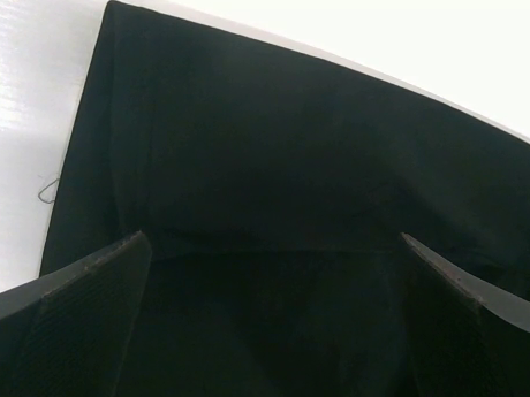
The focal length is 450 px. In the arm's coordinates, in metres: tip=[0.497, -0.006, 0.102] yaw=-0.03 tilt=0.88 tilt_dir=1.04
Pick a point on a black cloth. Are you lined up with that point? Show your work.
Black cloth: at (272, 168)
Where the gripper would land if lowered vertically: (188, 202)
Offset right in the image ≈ 0.046 m
Offset up in the image ≈ 0.015 m
Image right, in the arm's axes = (cos(yaw), sin(yaw)) = (cos(-0.03), sin(-0.03)) = (1.000, -0.030)
Image up, in the arm's axes = (-sin(yaw), cos(yaw)) = (0.030, 1.000)
Move = offset right × image right + offset up × image up = 0.046 × (1.000, -0.030) + 0.015 × (0.030, 1.000) = (0.046, 0.014) m
Target = tip + move = (0.497, -0.006) + (0.046, 0.014) = (0.543, 0.008) m
Length of the move = √(0.046² + 0.014²) = 0.048 m
Lined up (within 0.02 m)? 0.048 ≥ 0.02, so no
